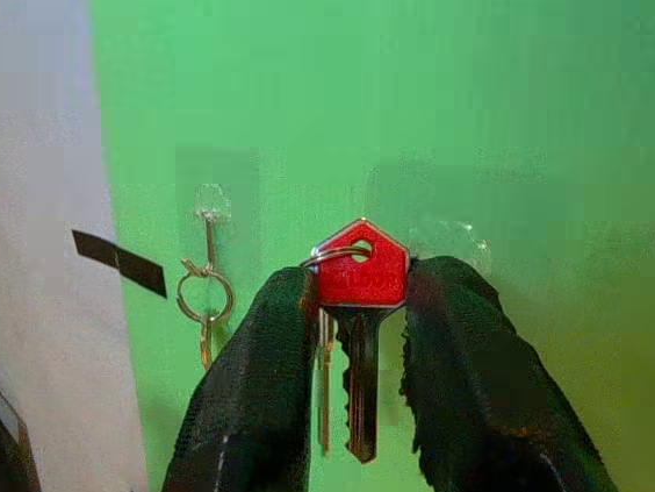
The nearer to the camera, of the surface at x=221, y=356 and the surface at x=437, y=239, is the surface at x=221, y=356.
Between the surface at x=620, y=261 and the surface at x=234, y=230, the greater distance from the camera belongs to the surface at x=234, y=230.
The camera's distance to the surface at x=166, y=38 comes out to 17.5 centimetres.
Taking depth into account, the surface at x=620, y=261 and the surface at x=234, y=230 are 12.2 centimetres apart.
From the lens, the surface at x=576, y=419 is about 6.5 centimetres away.
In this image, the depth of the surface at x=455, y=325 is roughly 7.7 centimetres.
